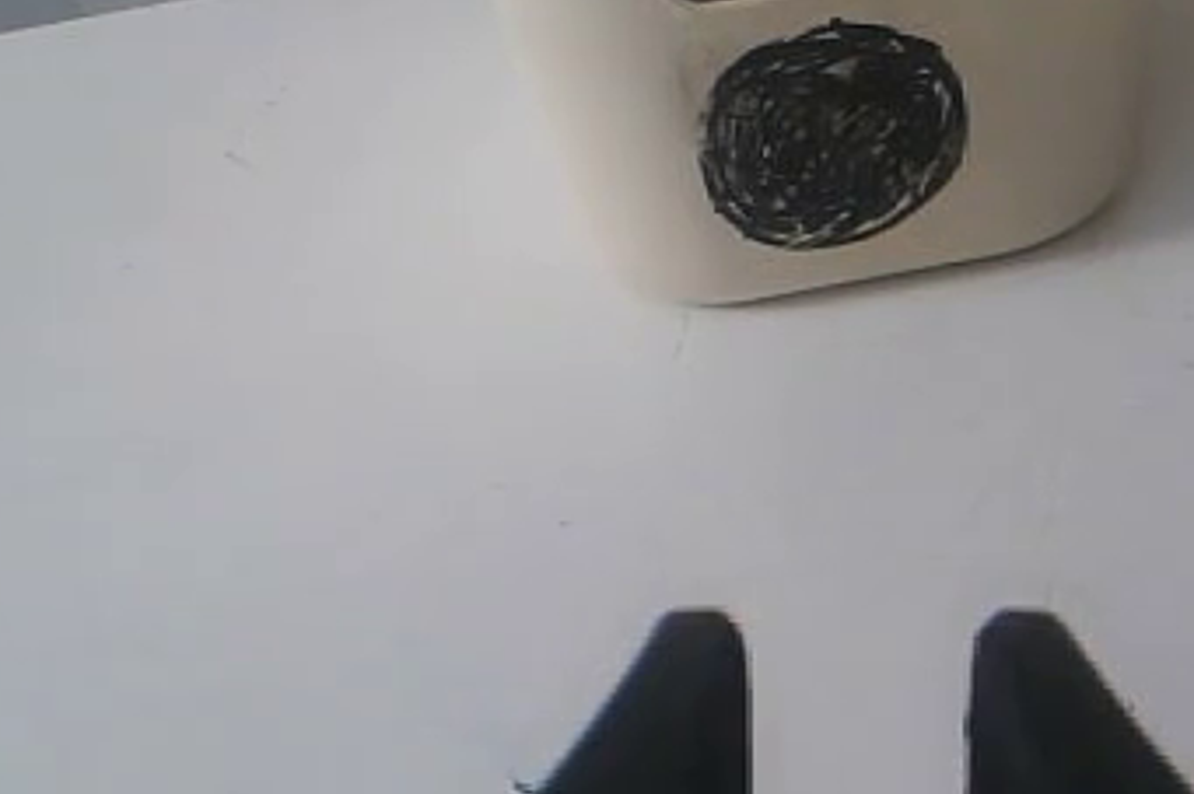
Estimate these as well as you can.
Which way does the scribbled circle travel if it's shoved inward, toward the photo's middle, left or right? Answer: Left
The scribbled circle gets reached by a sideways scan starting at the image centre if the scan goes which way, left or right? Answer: Right
